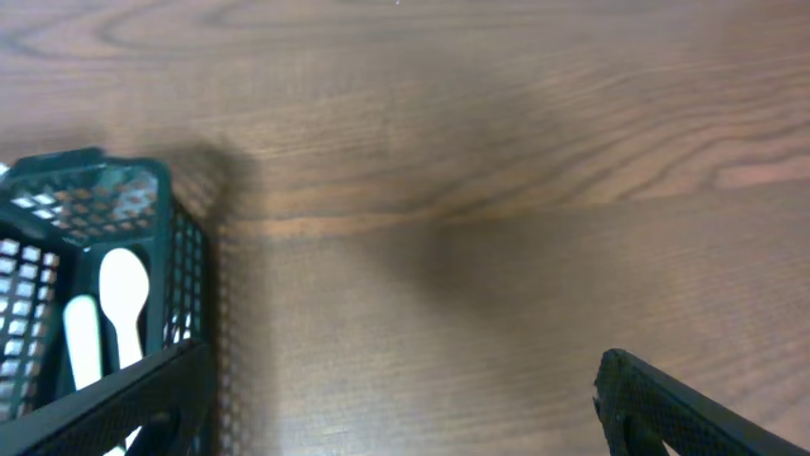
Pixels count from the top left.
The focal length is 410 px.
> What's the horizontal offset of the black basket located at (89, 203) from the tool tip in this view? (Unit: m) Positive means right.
-0.207
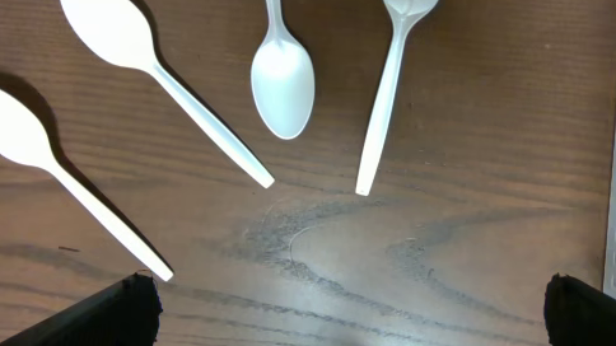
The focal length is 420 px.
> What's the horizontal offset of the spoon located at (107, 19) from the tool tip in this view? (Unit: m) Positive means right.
-0.143
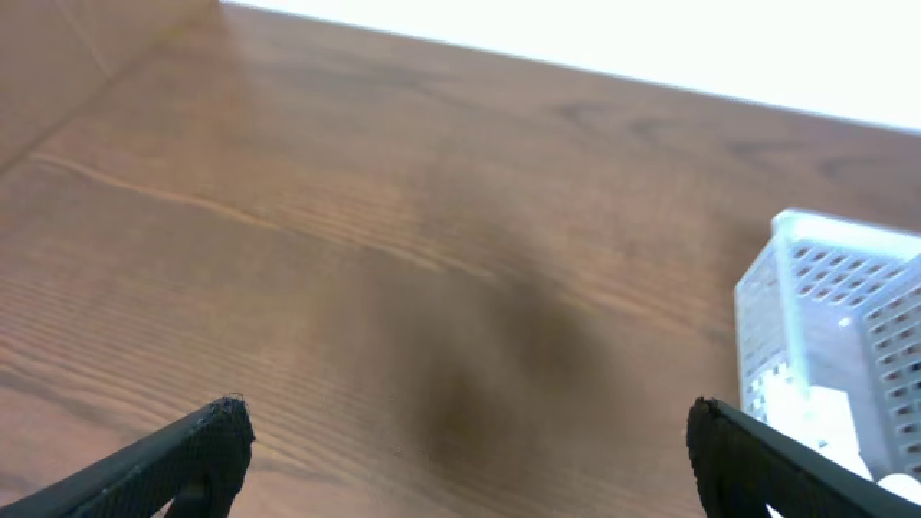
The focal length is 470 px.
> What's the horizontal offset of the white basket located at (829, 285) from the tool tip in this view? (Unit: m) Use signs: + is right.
0.297
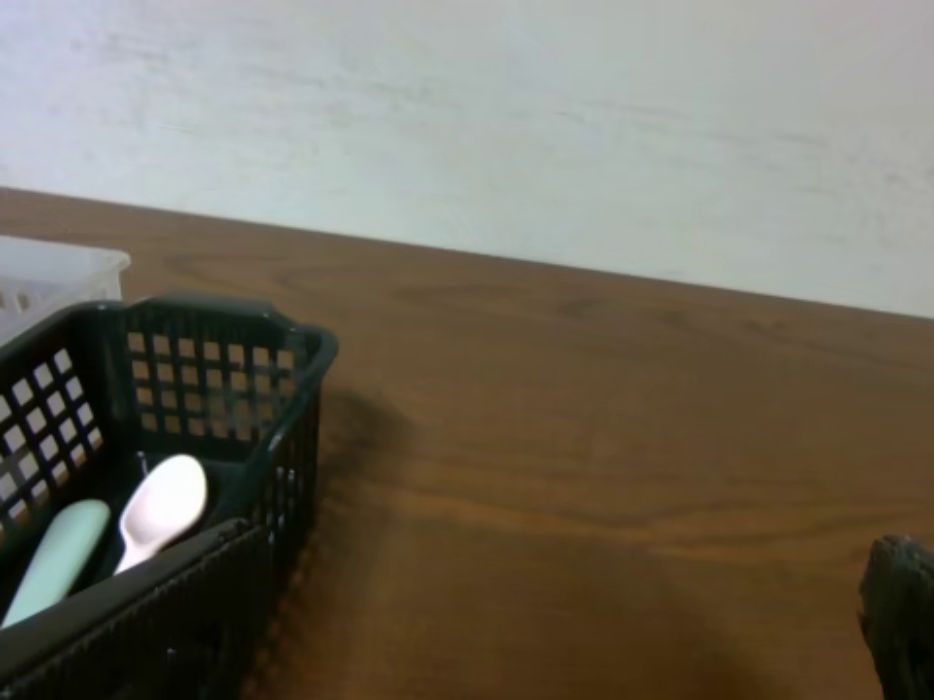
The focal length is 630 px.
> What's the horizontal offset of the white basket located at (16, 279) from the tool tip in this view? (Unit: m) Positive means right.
-0.282
